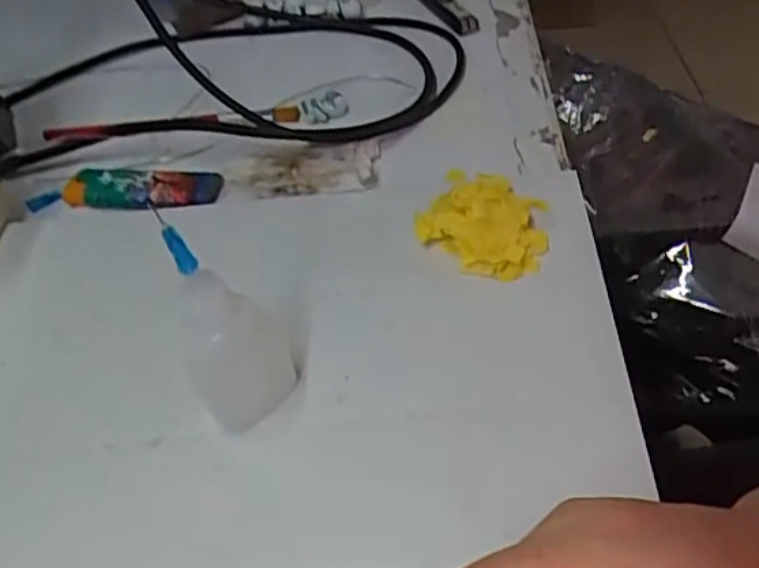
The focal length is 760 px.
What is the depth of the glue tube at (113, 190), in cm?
39.0
